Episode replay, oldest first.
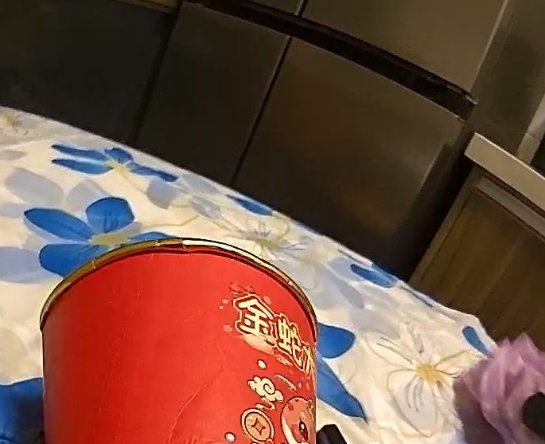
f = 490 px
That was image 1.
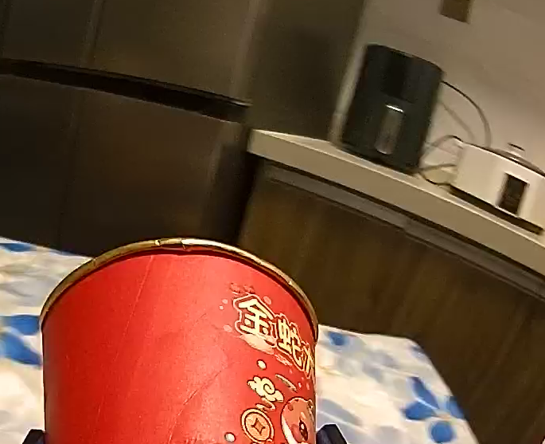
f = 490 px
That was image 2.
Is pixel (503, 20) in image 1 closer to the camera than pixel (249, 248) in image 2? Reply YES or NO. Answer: YES
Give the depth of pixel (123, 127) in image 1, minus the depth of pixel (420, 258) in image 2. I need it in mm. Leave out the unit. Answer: 332
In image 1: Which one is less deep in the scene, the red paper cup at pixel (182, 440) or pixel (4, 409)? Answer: red paper cup at pixel (182, 440)
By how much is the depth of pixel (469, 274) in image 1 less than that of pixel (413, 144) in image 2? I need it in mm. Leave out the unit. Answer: 328
